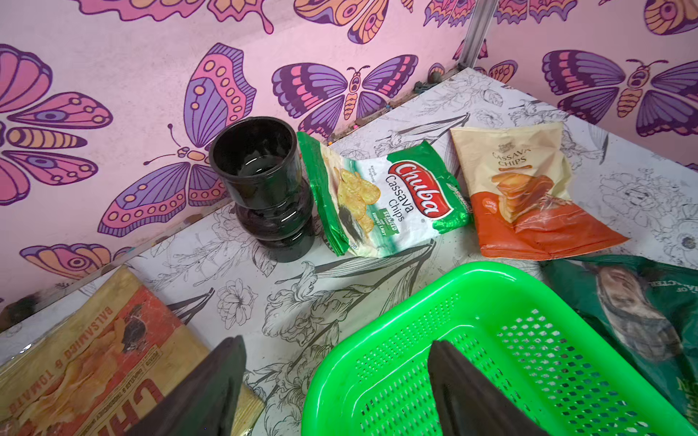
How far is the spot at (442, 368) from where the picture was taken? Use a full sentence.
The spot at (442, 368) has a depth from the camera of 8.7 cm.
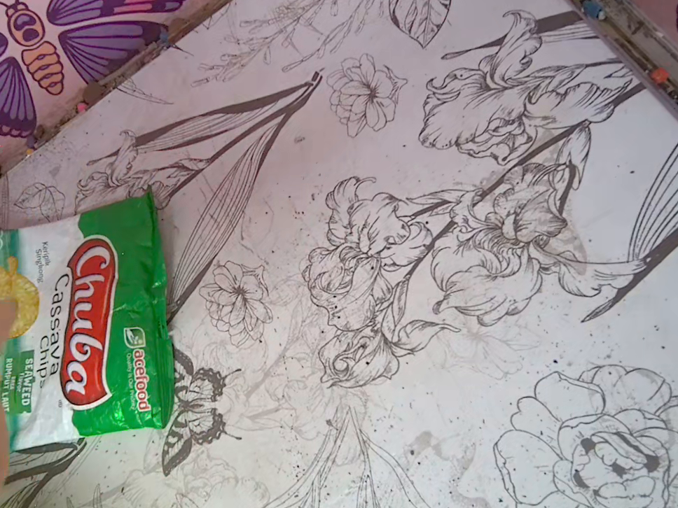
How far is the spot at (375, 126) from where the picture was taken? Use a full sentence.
The spot at (375, 126) has a depth from the camera of 37.4 cm.
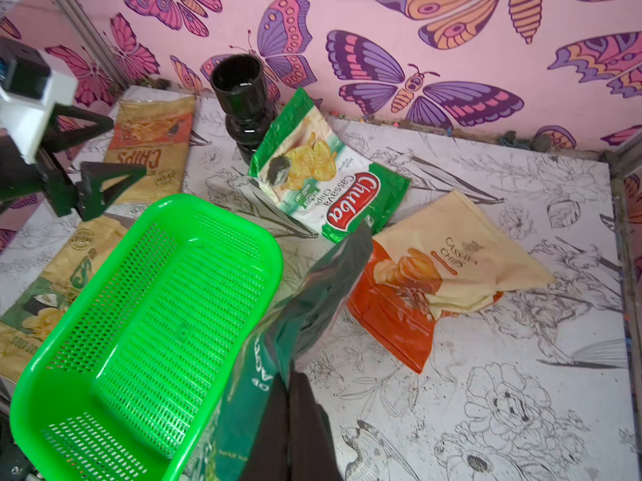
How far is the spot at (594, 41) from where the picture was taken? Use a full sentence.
The spot at (594, 41) has a depth from the camera of 44.4 cm.
